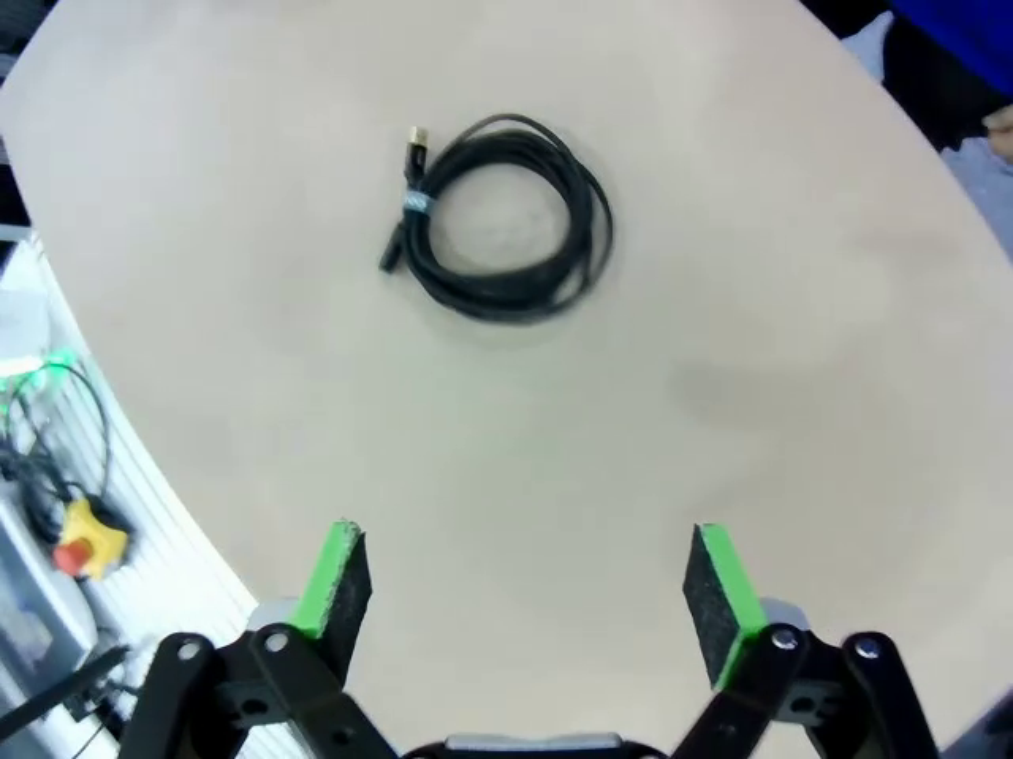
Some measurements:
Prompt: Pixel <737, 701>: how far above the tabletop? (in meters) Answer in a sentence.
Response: It's 0.273 metres up.

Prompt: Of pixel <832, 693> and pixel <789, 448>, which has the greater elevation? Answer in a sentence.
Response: Pixel <832, 693> is higher.

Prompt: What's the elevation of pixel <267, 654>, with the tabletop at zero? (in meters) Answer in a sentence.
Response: It's 0.275 metres up.

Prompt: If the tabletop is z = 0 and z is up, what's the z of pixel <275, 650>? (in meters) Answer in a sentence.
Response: It's 0.273 metres up.

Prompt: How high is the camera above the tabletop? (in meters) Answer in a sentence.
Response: The camera is at 0.350 metres.

